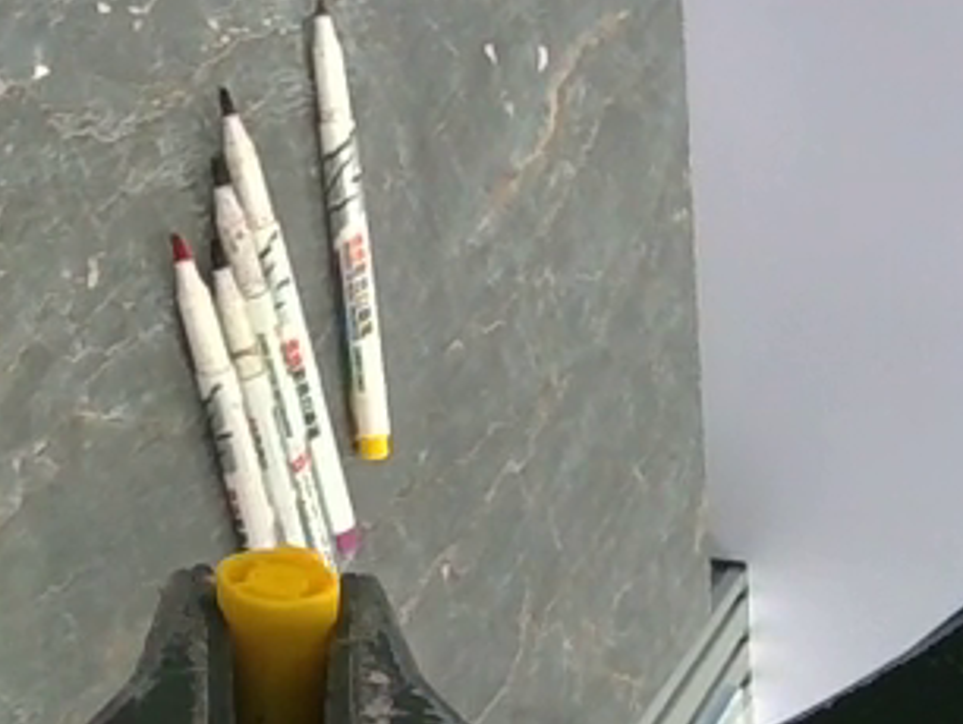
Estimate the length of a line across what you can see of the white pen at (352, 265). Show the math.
Physical size ~ 13.4 cm
Opposite edges: (321, 1), (376, 457)
Size in pixels = sqrt((376 - 321)**2 + (457 - 1)**2) = 459 px
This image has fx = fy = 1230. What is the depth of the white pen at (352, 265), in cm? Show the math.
Distance from the camera = focal length * physical size / size in pixels = 1230 * 13.4 / 459 = 35.9 cm
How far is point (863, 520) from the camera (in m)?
0.704
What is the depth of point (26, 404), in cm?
26.4
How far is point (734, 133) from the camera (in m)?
0.665
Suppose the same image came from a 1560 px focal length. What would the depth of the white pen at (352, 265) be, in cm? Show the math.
Distance from the camera = focal length * physical size / size in pixels = 1560 * 13.4 / 459 = 45.5 cm
